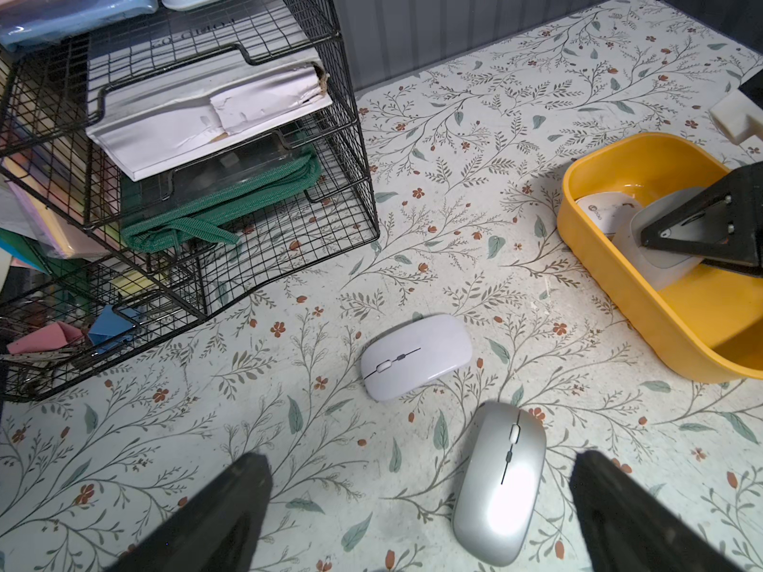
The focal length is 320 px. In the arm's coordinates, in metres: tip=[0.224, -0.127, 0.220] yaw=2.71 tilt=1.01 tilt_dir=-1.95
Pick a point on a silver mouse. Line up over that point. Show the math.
Silver mouse: at (501, 480)
Where the gripper would land: (438, 482)
Error right in the image ≈ 0.051 m
Error up in the image ≈ 0.001 m
Image right, in the arm's axes = (cos(yaw), sin(yaw)) = (cos(2.71), sin(2.71)) = (-0.908, 0.418)
Image up, in the arm's axes = (-sin(yaw), cos(yaw)) = (-0.418, -0.908)
Move = error right × image right + error up × image up = 0.051 × (-0.908, 0.418) + 0.001 × (-0.418, -0.908) = (-0.047, 0.020) m
Target = tip + move = (0.224, -0.127) + (-0.047, 0.020) = (0.177, -0.107) m
Length of the move = √((-0.047)² + 0.020²) = 0.051 m
Lined up before the move (within 0.02 m)? 0.051 ≥ 0.02, so no
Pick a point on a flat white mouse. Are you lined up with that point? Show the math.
Flat white mouse: at (414, 356)
Where the gripper would land: (438, 482)
Error right in the image ≈ -0.018 m
Error up in the image ≈ 0.095 m
Image right, in the arm's axes = (cos(yaw), sin(yaw)) = (cos(2.71), sin(2.71)) = (-0.908, 0.418)
Image up, in the arm's axes = (-sin(yaw), cos(yaw)) = (-0.418, -0.908)
Move = error right × image right + error up × image up = -0.018 × (-0.908, 0.418) + 0.095 × (-0.418, -0.908) = (-0.023, -0.094) m
Target = tip + move = (0.224, -0.127) + (-0.023, -0.094) = (0.201, -0.221) m
Length of the move = √((-0.023)² + (-0.094)²) = 0.097 m
Lined up (within 0.02 m)? 0.097 ≥ 0.02, so no
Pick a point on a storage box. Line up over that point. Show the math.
Storage box: at (703, 346)
Where the gripper would land: (438, 482)
Error right in the image ≈ 0.210 m
Error up in the image ≈ 0.082 m
Image right, in the arm's axes = (cos(yaw), sin(yaw)) = (cos(2.71), sin(2.71)) = (-0.908, 0.418)
Image up, in the arm's axes = (-sin(yaw), cos(yaw)) = (-0.418, -0.908)
Move = error right × image right + error up × image up = 0.210 × (-0.908, 0.418) + 0.082 × (-0.418, -0.908) = (-0.225, 0.013) m
Target = tip + move = (0.224, -0.127) + (-0.225, 0.013) = (-0.001, -0.114) m
Length of the move = √((-0.225)² + 0.013²) = 0.225 m
Lined up before the move (within 0.02 m)? 0.225 ≥ 0.02, so no
